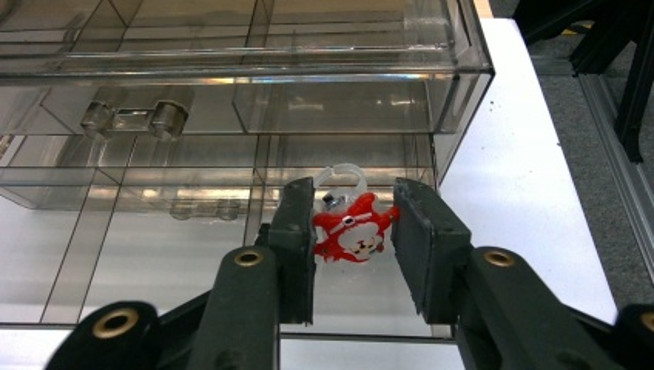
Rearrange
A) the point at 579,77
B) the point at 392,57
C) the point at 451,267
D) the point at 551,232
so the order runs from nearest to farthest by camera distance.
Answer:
the point at 451,267 < the point at 392,57 < the point at 551,232 < the point at 579,77

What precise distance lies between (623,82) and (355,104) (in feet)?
4.38

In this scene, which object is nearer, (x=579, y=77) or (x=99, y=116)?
(x=99, y=116)

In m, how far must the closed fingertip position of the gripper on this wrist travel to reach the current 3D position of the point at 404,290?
0.08

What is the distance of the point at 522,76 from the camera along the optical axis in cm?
23.6

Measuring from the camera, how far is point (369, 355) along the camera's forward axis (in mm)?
153

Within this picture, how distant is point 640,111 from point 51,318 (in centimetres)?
125.7

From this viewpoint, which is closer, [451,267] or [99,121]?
[451,267]

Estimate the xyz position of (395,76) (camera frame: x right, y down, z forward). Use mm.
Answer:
(20, -32, 98)

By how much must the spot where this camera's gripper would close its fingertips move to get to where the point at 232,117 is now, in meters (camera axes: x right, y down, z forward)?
(-0.043, -0.031, 0.009)

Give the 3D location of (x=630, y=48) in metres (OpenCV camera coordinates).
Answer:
(1.006, -0.451, 1.106)

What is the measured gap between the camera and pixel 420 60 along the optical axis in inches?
3.90

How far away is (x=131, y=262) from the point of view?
18.2 cm

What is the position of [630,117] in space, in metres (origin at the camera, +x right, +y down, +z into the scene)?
(0.824, -0.181, 0.903)

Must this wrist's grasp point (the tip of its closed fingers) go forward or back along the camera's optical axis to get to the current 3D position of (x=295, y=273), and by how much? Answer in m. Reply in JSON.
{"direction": "back", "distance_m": 0.040}

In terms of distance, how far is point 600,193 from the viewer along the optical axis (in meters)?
0.87

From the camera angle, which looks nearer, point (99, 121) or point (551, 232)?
point (99, 121)

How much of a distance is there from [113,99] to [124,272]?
10.6 cm

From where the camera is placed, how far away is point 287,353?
0.510 ft

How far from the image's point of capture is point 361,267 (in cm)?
17.4

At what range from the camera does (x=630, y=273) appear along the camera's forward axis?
76.7 centimetres

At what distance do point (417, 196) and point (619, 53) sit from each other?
1.45 metres

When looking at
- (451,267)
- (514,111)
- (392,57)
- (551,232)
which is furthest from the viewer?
(514,111)

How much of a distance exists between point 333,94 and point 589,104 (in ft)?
4.00

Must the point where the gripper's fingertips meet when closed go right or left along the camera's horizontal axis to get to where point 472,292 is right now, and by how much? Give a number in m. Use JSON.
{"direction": "right", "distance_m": 0.019}

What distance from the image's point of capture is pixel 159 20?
16.6 cm
